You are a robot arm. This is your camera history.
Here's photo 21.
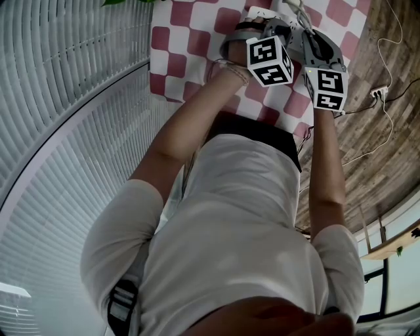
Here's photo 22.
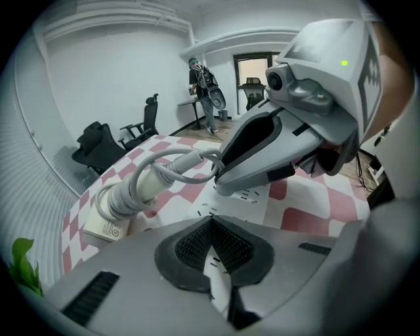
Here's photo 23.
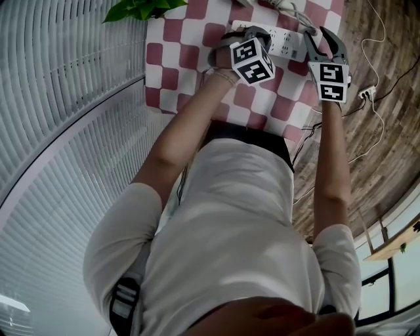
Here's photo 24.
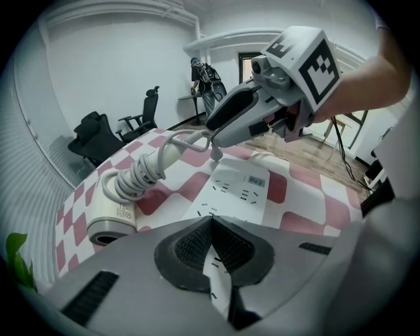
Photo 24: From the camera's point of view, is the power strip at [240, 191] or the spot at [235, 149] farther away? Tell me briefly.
The spot at [235, 149] lies farther out.
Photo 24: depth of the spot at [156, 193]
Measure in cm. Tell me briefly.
Depth: 18.1 cm.
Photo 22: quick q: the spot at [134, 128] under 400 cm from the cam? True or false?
True.
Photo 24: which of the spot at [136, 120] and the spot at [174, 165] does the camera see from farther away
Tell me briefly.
The spot at [136, 120] is further.
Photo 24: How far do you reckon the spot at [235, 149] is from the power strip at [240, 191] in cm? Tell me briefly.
Somewhere around 14.9 cm.
